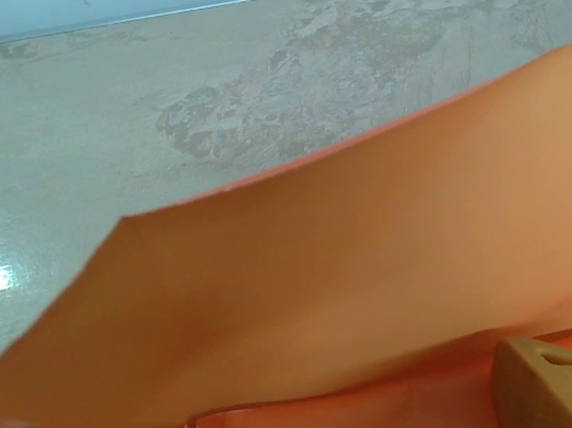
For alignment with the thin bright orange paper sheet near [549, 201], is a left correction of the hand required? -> no
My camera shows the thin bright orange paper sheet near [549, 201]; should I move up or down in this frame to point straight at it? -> up
